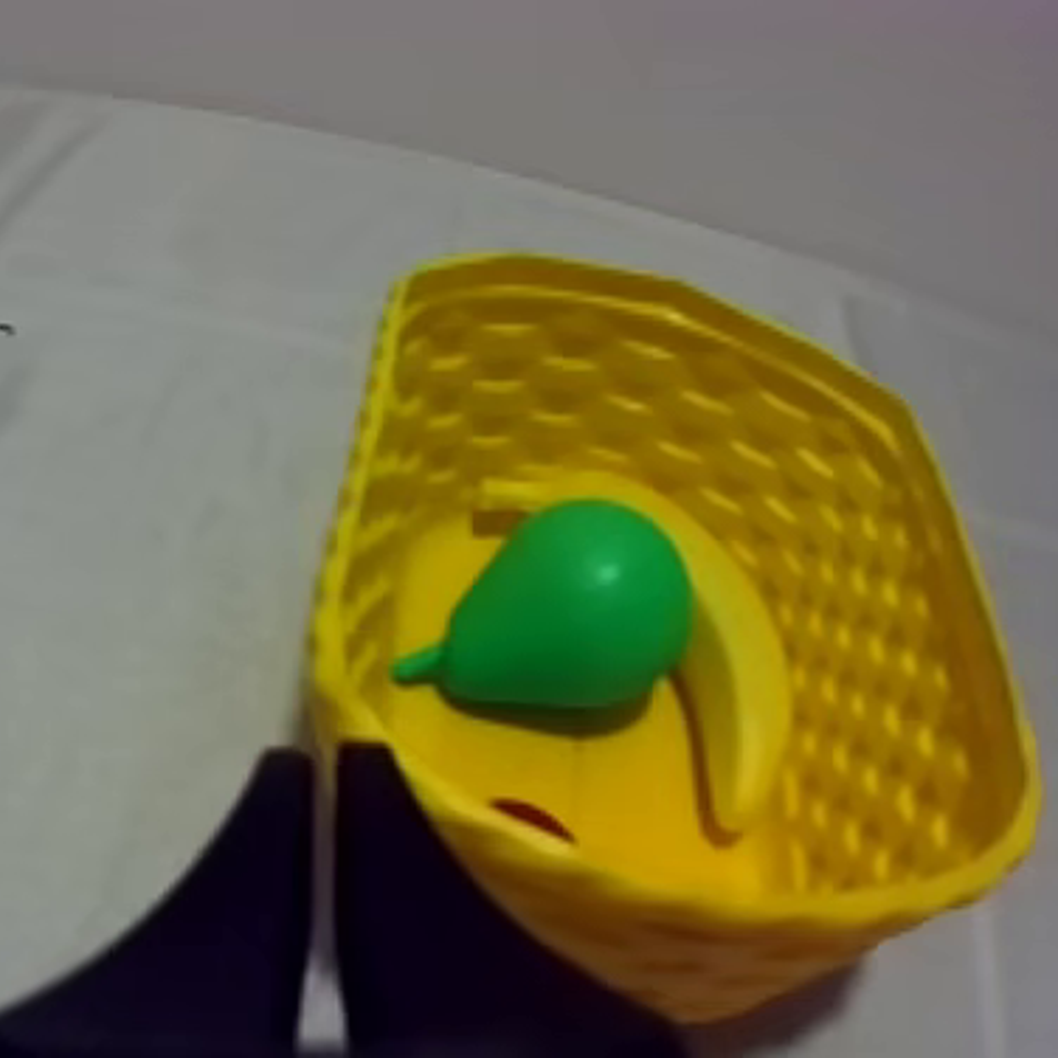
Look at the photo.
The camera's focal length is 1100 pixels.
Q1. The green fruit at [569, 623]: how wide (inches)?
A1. 3 inches.

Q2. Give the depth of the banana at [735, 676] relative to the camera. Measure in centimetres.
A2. 33 centimetres.

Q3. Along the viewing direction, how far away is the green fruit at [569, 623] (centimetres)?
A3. 31 centimetres.

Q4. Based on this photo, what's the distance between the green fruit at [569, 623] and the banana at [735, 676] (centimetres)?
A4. 6 centimetres.

